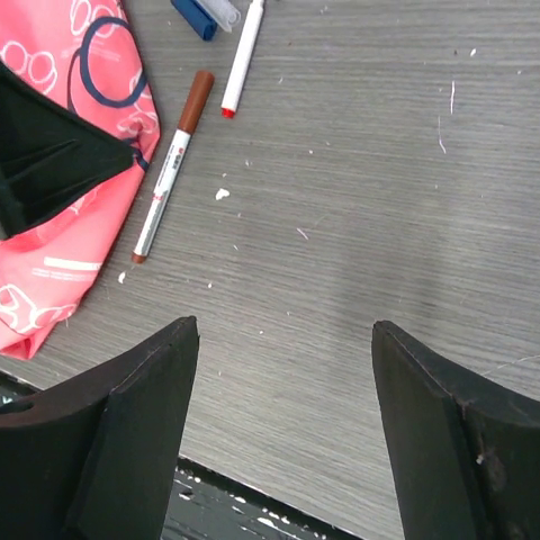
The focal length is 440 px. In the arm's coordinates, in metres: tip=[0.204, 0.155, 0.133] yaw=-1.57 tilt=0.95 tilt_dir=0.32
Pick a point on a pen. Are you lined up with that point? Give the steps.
Pen: pixel (201, 84)
Where the gripper would land if lowered vertically: (369, 306)
Gap right in the picture ~ -0.108 m
Gap up in the picture ~ 0.146 m
Picture right, in the arm's axes = (cos(yaw), sin(yaw)) = (cos(-1.57), sin(-1.57)) = (0.001, -1.000)
Picture up, in the arm's axes = (-sin(yaw), cos(yaw)) = (1.000, 0.001)
Move = gap right * picture right + gap up * picture up = -0.108 * (0.001, -1.000) + 0.146 * (1.000, 0.001) = (0.146, 0.108) m
New position = tip + move = (0.204, 0.155) + (0.146, 0.108) = (0.350, 0.263) m
Length of the move = sqrt(0.146**2 + 0.108**2) = 0.182 m
Lined up (within 0.02 m)? 0.182 >= 0.02, so no
